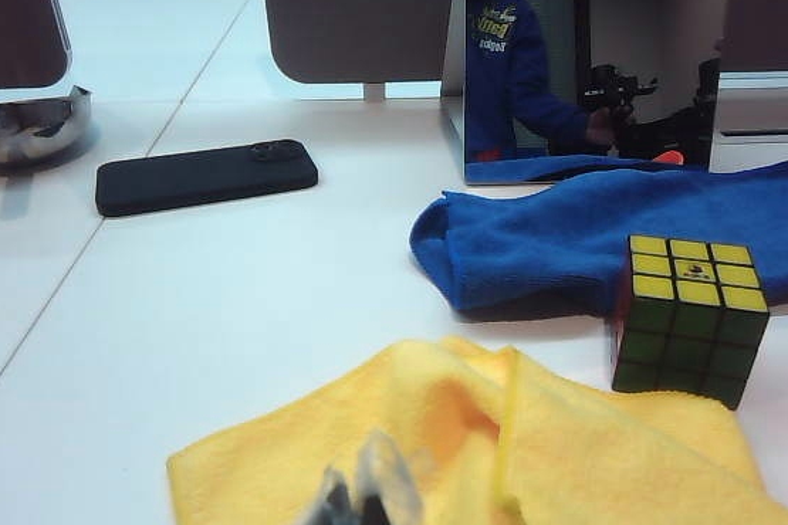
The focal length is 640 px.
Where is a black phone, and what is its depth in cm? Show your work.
Location: (162, 182)
Endpoints: (95, 191), (312, 162)
Size in pixels = √((312 − 95)² + (191 − 162)²) = 219 px
Actual size ≈ 16.0 cm
Distance from the camera = focal length × actual size ÷ size in pixels = 640 × 16.0 ÷ 219 = 46.8 cm
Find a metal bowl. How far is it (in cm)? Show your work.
Location: (16, 132)
Endpoints: (17, 101), (24, 164)
Size in pixels = √((24 − 17)² + (164 − 101)²) = 63 px
Actual size ≈ 5.0 cm
Distance from the camera = focal length × actual size ÷ size in pixels = 640 × 5.0 ÷ 63 = 50.8 cm
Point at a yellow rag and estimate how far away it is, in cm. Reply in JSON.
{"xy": [562, 485], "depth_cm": 21.3}
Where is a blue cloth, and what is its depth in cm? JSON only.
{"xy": [555, 241], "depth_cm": 40.7}
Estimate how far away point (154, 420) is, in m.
0.297
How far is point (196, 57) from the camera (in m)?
0.806
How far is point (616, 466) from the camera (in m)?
0.223
